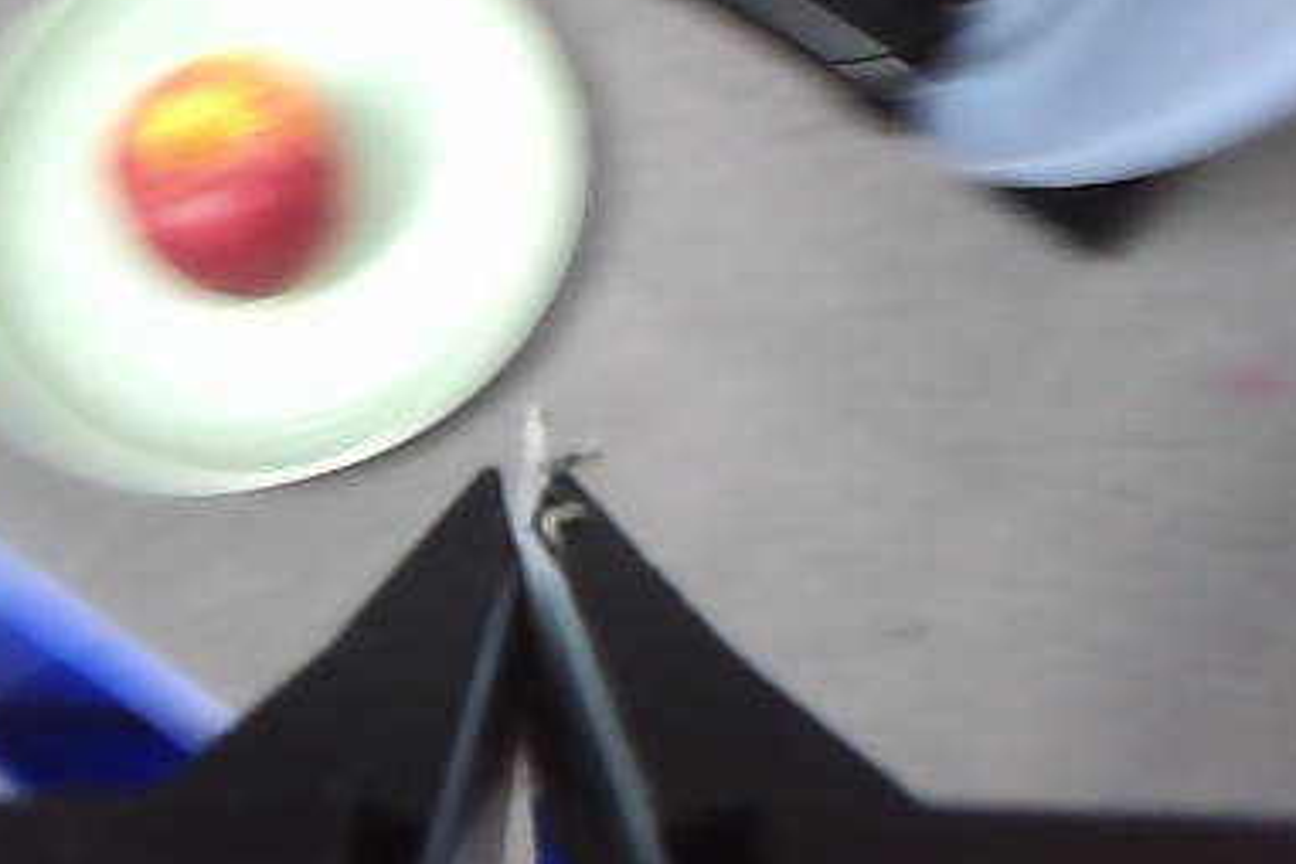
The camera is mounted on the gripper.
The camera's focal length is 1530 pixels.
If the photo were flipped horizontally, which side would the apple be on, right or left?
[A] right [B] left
[A]
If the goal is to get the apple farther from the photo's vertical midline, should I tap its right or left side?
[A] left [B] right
[B]
